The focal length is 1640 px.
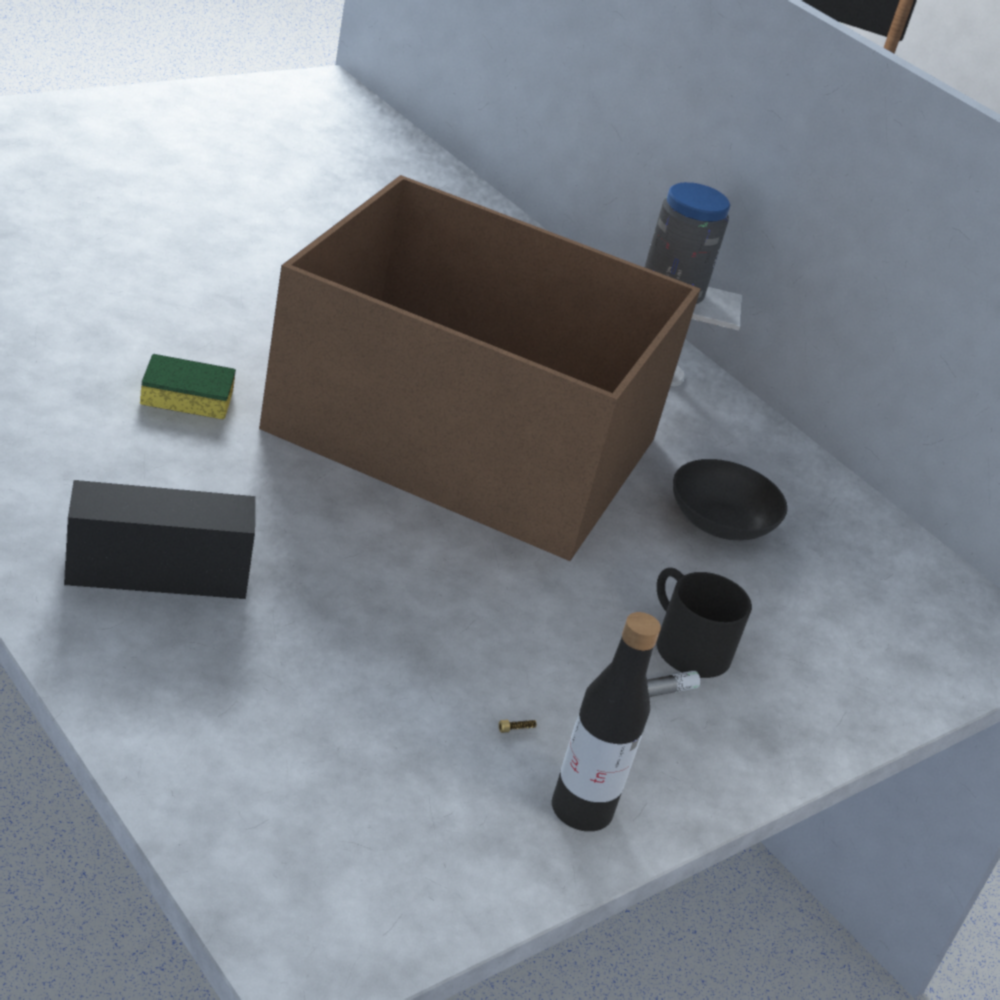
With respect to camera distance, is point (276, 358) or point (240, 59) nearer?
point (276, 358)

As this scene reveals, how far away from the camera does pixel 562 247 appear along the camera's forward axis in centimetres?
198.0

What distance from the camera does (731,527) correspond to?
1.881 m

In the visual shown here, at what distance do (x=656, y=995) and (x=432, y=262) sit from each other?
39.21 inches

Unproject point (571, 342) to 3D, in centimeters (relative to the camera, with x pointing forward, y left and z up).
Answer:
(204.0, -8.9, 19.6)

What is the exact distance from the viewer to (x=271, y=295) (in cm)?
216.6

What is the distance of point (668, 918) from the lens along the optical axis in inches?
89.06

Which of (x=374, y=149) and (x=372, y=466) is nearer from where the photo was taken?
(x=372, y=466)

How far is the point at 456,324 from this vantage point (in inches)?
82.44

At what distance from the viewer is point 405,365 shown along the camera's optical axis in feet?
5.882

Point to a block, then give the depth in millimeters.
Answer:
(159,540), 1620 millimeters

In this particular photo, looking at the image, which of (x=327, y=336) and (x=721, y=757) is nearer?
(x=721, y=757)

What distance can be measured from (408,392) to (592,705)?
1.663 feet

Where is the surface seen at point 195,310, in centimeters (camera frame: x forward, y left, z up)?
(210.0, 38.9, 24.2)

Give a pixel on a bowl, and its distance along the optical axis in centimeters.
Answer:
(728, 499), 198.7 centimeters

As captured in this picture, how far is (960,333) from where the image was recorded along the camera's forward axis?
192.2 centimetres

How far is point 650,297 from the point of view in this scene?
1.966 metres

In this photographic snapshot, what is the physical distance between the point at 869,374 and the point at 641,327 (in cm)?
29.8

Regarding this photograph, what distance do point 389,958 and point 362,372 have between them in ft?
2.291
